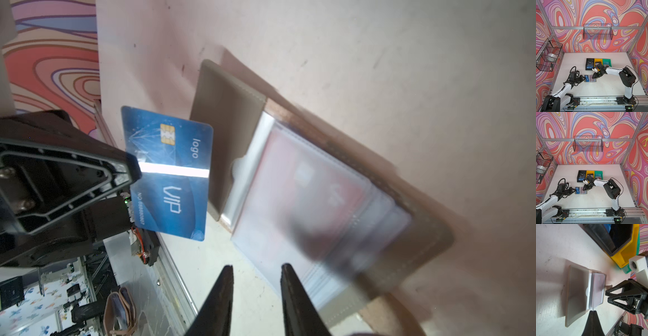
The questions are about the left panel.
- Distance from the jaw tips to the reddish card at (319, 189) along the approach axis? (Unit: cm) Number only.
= 1.6
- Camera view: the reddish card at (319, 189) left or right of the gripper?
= right
